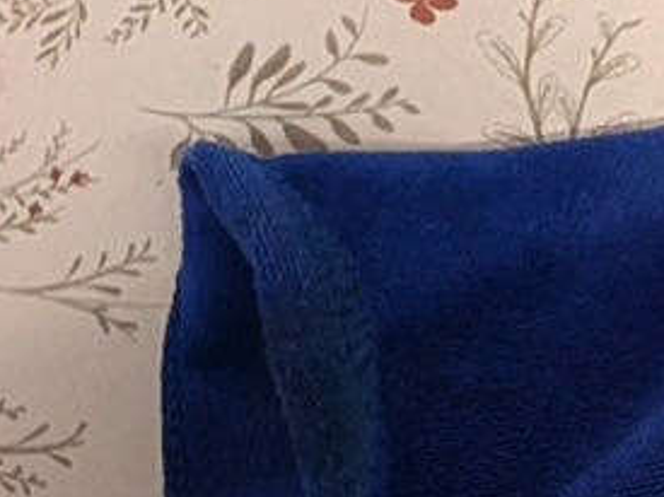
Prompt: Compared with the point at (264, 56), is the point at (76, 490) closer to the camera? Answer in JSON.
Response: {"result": true}

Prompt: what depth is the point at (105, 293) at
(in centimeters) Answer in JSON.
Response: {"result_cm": 18.8}

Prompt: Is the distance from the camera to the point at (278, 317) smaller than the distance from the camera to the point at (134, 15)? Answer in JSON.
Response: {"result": true}

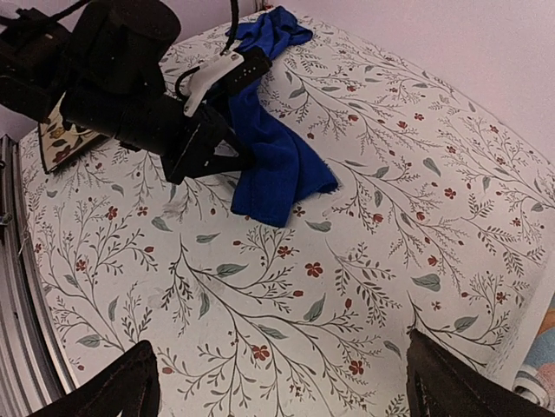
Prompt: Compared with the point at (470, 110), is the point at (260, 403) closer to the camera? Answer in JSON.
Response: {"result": true}

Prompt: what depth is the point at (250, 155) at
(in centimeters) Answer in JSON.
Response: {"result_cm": 33.2}

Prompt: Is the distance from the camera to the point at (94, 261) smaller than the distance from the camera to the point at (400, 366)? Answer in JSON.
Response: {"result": false}

